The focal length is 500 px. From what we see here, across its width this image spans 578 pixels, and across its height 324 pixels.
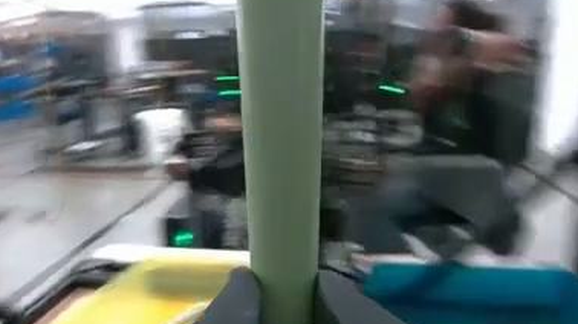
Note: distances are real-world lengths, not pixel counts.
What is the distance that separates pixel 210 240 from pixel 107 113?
3348 millimetres

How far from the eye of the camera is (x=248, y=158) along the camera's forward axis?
0.306ft

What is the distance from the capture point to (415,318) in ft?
2.162

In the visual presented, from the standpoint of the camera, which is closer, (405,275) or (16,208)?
(405,275)

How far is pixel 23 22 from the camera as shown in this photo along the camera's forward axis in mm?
4637

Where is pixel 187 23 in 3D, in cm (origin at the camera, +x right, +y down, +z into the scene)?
(-101.9, -136.5, 498.5)

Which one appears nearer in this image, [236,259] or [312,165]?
[312,165]

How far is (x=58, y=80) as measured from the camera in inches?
188.42

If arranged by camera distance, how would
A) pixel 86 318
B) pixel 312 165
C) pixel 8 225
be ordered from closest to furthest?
pixel 312 165, pixel 86 318, pixel 8 225

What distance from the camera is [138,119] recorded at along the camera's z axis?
4.996m

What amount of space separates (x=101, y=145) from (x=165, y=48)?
3.883 ft

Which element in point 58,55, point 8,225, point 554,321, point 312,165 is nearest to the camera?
point 312,165

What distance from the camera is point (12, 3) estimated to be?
15.053 ft

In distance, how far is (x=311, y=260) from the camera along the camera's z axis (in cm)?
9.7

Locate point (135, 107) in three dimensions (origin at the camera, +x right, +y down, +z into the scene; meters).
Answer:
(-1.567, -0.548, 4.986)

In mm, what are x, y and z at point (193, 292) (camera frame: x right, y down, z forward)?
(-142, 194, 711)

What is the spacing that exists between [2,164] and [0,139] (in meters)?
0.256

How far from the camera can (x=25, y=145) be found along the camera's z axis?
4778 mm

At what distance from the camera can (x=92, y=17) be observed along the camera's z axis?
15.676ft

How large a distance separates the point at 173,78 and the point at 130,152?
0.870m

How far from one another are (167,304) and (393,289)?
32.1 cm

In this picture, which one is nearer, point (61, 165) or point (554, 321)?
point (554, 321)

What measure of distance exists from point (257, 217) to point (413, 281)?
62.1 cm
